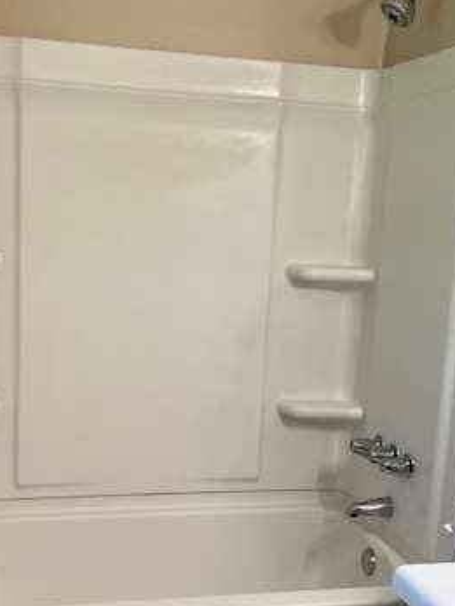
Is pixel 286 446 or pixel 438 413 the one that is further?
pixel 286 446

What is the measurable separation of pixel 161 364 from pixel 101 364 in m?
0.19

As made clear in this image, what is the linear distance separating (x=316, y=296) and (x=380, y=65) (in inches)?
29.8

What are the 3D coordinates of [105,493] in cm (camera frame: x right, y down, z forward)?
(-39, 61, 265)

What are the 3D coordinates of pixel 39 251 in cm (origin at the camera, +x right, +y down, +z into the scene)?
(-56, -15, 251)

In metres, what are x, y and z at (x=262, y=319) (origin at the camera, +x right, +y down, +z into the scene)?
(0.11, 0.05, 2.73)

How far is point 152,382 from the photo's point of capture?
265cm

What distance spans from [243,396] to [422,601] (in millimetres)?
1681

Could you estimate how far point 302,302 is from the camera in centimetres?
275

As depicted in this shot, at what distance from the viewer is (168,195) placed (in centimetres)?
260

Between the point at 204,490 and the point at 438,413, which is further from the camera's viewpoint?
the point at 204,490

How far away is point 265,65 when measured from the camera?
2.61m

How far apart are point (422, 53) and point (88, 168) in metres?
1.02

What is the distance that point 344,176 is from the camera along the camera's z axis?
108 inches

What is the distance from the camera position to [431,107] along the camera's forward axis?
239 centimetres

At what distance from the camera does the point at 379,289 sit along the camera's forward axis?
269cm

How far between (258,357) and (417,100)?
3.01ft

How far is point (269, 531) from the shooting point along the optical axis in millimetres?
2741

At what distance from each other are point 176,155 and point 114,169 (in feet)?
0.64

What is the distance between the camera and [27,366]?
8.33 feet

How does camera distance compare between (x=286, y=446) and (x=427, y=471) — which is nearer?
(x=427, y=471)
